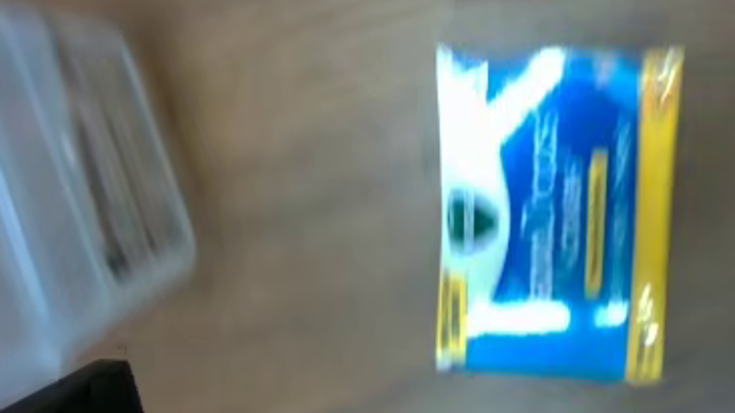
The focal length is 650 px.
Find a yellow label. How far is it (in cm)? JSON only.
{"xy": [659, 83], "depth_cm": 21.2}
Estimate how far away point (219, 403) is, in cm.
29.2
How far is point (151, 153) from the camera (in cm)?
23.9
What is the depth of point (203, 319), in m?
0.288
